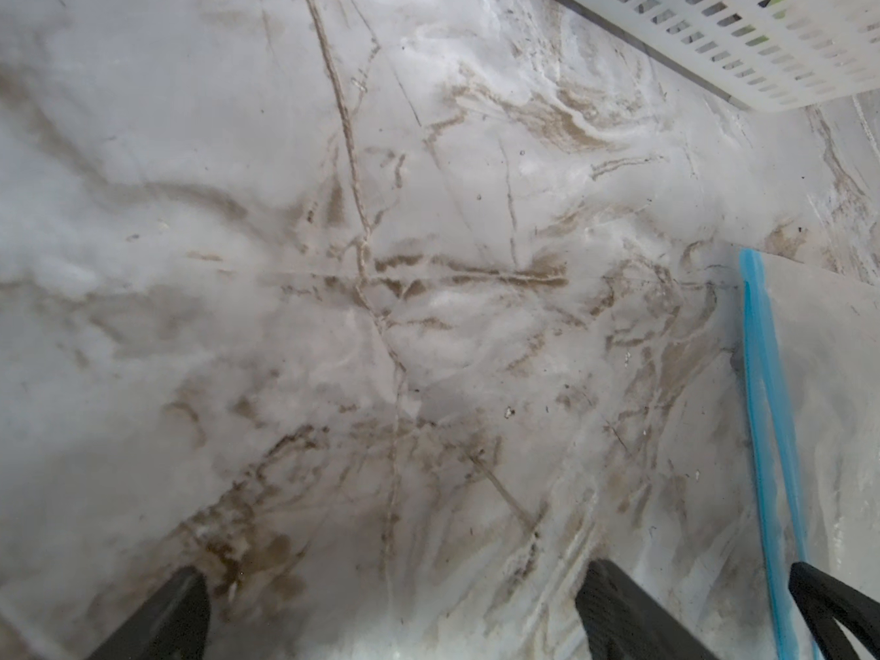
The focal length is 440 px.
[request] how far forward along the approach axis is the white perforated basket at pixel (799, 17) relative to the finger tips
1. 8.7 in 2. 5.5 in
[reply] 2
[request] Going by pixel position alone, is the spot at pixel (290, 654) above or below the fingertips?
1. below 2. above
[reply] 1
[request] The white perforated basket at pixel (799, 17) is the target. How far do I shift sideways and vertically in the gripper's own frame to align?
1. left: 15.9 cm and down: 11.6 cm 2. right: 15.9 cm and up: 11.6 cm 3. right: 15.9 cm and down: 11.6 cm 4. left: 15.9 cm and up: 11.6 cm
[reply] 2
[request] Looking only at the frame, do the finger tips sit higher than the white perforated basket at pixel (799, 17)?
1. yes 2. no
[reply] 2
